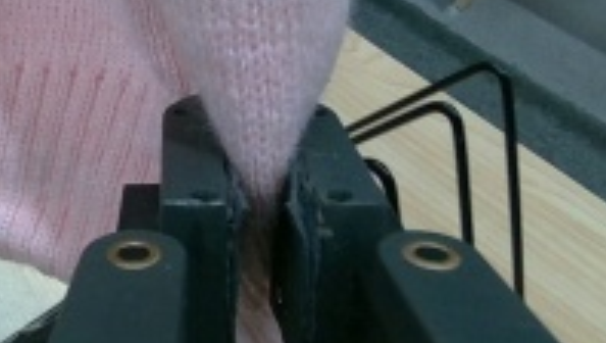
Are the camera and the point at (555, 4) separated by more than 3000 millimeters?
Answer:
nope
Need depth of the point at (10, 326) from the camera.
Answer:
299 millimeters, roughly.
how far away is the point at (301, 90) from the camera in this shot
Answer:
I'd say 89 millimeters.
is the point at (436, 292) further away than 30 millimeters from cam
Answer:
yep
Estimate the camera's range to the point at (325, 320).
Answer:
83 millimeters.
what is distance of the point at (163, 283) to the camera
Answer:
About 66 millimeters from the camera.
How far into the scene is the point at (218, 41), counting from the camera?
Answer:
Its depth is about 83 millimeters.
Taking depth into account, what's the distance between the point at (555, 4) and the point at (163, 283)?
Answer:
That's roughly 1673 millimeters.
